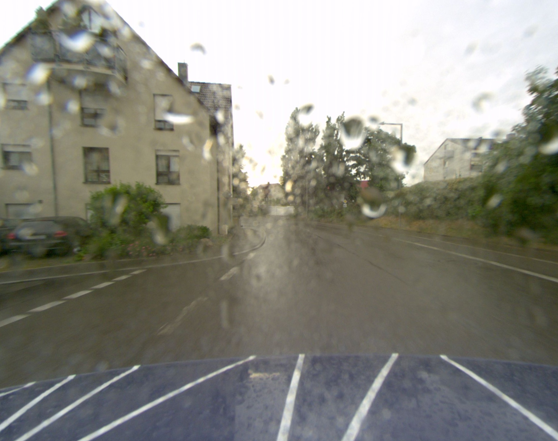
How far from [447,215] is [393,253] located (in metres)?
9.34

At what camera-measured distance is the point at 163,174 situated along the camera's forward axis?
14773 millimetres

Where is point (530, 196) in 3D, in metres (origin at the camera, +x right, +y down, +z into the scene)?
(9.18, -0.88, 9.20)

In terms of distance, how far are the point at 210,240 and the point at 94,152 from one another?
734 centimetres

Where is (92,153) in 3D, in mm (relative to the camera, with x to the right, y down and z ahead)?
(-9212, -3347, 14630)

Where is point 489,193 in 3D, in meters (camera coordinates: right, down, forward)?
(9.37, -1.21, 11.39)

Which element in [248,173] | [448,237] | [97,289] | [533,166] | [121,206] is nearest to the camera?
[97,289]

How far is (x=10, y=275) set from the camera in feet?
29.4

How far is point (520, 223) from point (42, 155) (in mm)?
21126

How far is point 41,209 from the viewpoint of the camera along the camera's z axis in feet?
46.7

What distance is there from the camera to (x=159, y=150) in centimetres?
1452

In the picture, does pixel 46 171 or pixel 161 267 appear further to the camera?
pixel 46 171

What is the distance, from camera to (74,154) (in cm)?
1415

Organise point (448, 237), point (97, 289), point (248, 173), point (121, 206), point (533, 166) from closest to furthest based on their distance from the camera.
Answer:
point (97, 289)
point (533, 166)
point (121, 206)
point (448, 237)
point (248, 173)

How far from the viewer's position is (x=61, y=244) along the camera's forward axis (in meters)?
10.3

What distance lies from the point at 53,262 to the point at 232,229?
11274 mm

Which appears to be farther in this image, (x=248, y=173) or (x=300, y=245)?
(x=248, y=173)

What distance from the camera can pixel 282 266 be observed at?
877 centimetres

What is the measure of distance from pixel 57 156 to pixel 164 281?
10985mm

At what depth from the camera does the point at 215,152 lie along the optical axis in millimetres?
17465

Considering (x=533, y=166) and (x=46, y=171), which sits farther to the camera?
(x=46, y=171)

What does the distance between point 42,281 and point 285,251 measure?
7.77 m

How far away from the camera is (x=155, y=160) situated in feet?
48.2
